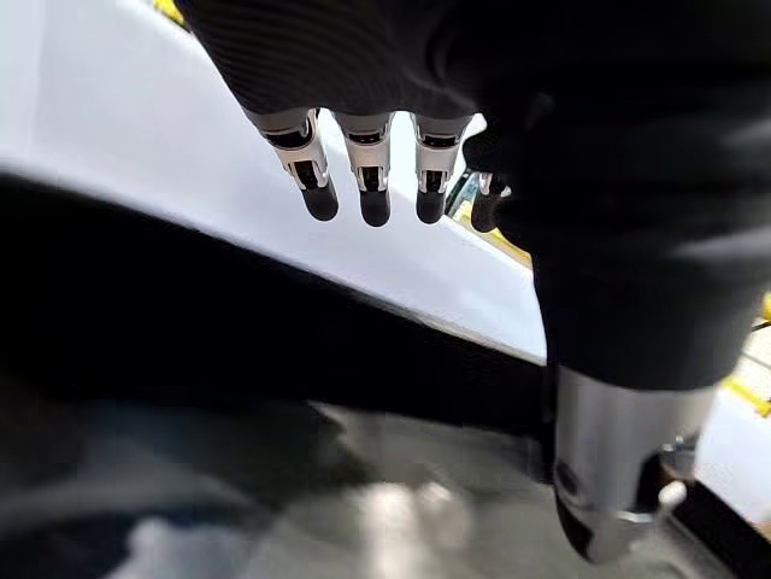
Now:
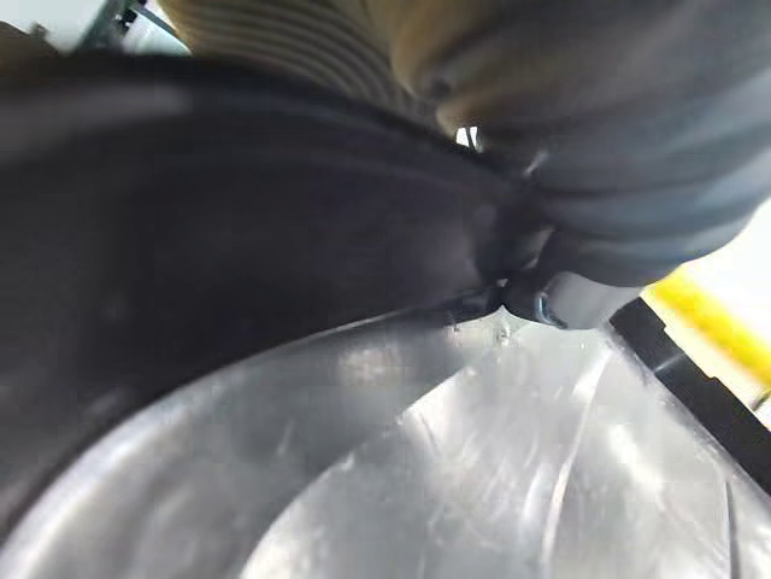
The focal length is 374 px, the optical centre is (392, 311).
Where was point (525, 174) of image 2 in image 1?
moved
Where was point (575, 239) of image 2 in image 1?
moved
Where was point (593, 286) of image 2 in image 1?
moved
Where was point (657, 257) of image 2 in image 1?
moved
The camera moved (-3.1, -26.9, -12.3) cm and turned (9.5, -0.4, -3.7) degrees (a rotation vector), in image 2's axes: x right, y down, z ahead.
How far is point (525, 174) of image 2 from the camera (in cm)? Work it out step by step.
Match in image 1: it moved, so can't triangulate
Depth ≈ 9.9 cm
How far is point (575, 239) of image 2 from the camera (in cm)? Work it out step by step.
Match in image 1: it moved, so can't triangulate
Depth ≈ 10.7 cm
